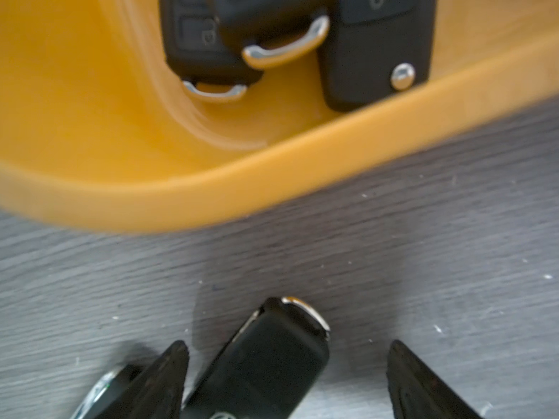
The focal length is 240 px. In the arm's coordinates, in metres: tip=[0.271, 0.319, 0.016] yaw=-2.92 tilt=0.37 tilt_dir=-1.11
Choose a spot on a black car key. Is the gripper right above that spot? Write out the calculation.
Black car key: pixel (269, 369)
Spot straight below the gripper: (295, 351)
Error right in the picture: about -0.008 m
Error up in the picture: about 0.004 m
Picture right, in the arm's axes = (cos(yaw), sin(yaw)) = (cos(-2.92), sin(-2.92)) = (-0.976, -0.220)
Picture up, in the arm's axes = (-sin(yaw), cos(yaw)) = (0.220, -0.976)
Move = error right * picture right + error up * picture up = -0.008 * (-0.976, -0.220) + 0.004 * (0.220, -0.976) = (0.009, -0.002) m
Target = tip + move = (0.271, 0.319) + (0.009, -0.002) = (0.280, 0.317) m
Distance to move = sqrt(0.009^2 + (-0.002)^2) = 0.009 m
Lined up (within 0.02 m)? 0.009 < 0.02, so yes
